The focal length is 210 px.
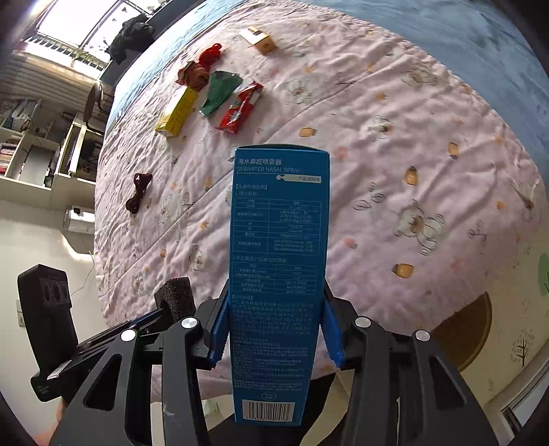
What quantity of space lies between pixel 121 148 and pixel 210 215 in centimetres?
56.5

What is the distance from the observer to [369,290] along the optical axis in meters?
0.20

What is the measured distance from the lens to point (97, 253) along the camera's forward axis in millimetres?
527

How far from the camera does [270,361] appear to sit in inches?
3.76

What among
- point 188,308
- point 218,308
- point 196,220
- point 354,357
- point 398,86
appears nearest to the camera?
point 354,357

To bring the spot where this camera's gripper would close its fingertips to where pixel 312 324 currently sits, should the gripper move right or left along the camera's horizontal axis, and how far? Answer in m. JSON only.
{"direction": "right", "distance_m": 0.018}

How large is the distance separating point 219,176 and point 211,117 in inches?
5.44

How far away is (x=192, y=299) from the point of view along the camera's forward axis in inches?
5.55

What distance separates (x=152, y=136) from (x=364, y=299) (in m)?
0.59

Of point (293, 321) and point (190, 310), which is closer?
point (293, 321)

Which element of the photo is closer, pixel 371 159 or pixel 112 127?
pixel 371 159

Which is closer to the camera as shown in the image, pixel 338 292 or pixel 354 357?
pixel 354 357

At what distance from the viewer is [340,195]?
0.23 metres

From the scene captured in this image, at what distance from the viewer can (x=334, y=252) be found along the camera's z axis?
22.7cm

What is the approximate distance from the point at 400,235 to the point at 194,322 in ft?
0.68

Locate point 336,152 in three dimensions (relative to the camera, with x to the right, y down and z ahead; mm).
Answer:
(77, -95, 234)

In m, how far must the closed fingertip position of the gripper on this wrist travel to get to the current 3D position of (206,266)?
0.20

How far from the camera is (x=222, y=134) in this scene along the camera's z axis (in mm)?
325

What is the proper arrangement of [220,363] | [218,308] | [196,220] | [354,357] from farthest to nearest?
1. [196,220]
2. [220,363]
3. [218,308]
4. [354,357]

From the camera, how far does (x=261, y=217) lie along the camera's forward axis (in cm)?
9.5

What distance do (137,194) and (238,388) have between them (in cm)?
45.6

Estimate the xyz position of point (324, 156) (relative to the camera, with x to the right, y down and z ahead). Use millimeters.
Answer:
(25, -35, 94)

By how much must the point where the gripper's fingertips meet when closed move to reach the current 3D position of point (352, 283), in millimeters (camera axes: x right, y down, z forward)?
(86, 21, 85)

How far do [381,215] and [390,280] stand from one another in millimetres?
70

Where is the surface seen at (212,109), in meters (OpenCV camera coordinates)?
(-0.113, -0.226, 0.337)

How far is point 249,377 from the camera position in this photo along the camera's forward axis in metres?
0.10

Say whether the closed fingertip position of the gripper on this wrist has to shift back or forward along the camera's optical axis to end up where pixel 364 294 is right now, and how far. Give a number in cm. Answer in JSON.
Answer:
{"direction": "forward", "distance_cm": 7.7}
